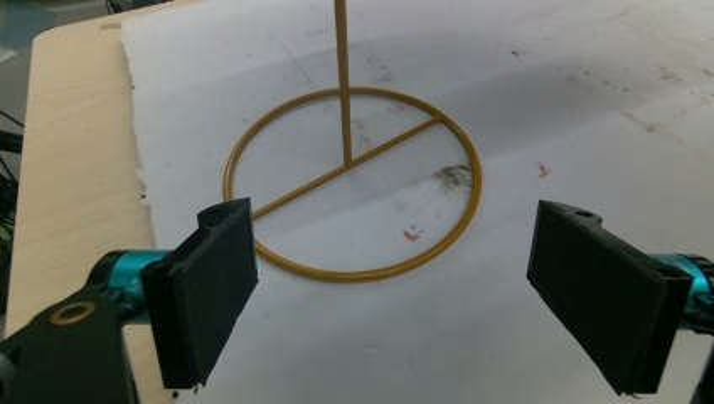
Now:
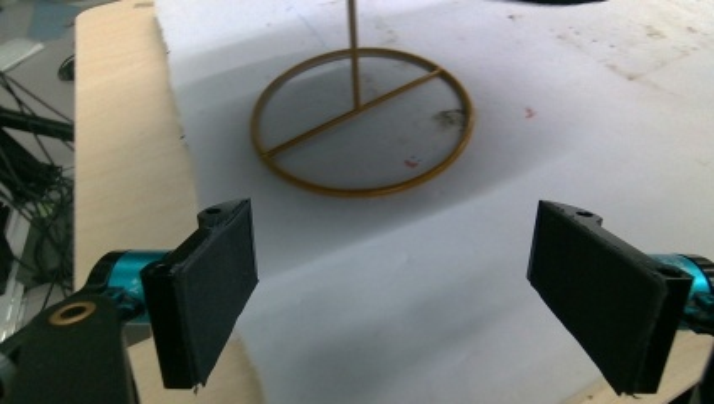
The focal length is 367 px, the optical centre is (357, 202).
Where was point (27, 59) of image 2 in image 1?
[0, 65]
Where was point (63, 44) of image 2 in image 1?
hidden
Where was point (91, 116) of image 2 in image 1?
[40, 162]
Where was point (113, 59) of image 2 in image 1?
[71, 91]
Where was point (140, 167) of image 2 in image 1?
[94, 229]
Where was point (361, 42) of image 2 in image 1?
[351, 80]
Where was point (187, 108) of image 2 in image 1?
[151, 158]
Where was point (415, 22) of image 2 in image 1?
[410, 57]
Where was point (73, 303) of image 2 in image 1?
on the gripper
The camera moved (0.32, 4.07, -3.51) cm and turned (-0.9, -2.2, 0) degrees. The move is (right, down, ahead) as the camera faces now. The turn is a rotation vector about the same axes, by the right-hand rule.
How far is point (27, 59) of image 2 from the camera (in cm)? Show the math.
Same point in image 1: (0, 65)
Lens distortion: small
Corrected for the turn = (0, 65) rotated by (0.9, 2.2, 0) degrees = (24, 63)
Parallax in y = 63 − 59 = 4 px, too small to triangulate
Estimated depth ≈ 164.8 cm
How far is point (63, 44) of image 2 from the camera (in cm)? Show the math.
Same point in image 1: hidden, so can't triangulate
Estimated depth ≈ 171.0 cm
